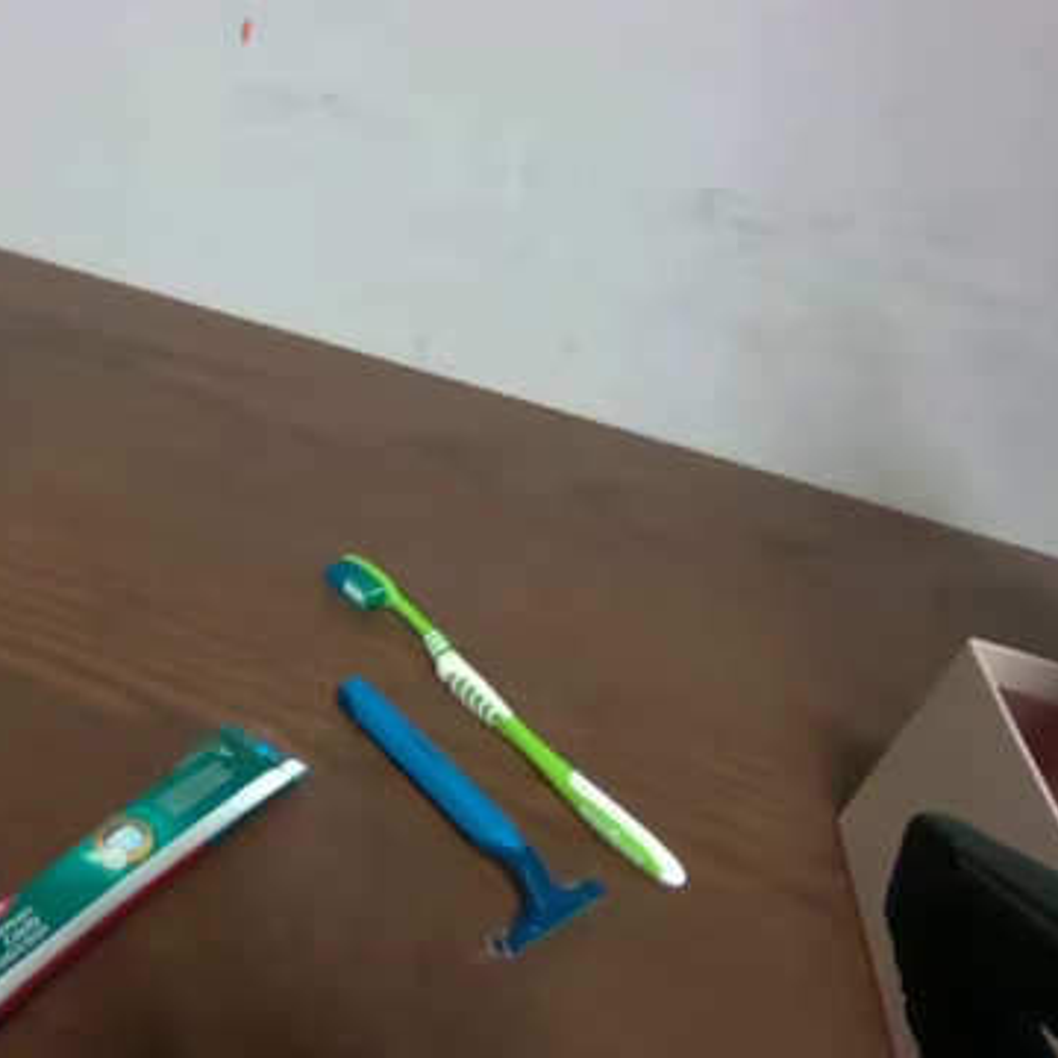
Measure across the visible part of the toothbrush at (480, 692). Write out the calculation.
Physical span ≈ 18.1 cm
Edge pixels: (339, 562), (683, 879)
Span in the image = √((683 - 339)² + (879 - 562)²) = 468 px
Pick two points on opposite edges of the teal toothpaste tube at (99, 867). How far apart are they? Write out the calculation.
Physical span ≈ 2.0 cm
Edge pixels: (79, 843), (127, 902)
Span in the image = √((127 - 79)² + (902 - 843)²) = 76 px
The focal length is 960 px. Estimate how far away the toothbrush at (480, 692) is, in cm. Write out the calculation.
Distance = focal length × physical span / span in the image = 960 × 18.1 / 468 = 37.1 cm
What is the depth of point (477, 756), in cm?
34.5
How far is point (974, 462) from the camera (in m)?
0.595
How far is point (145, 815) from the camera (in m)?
0.269
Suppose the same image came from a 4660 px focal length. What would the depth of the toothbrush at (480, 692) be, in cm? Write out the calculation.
Distance = focal length × physical span / span in the image = 4660 × 18.1 / 468 = 180.2 cm
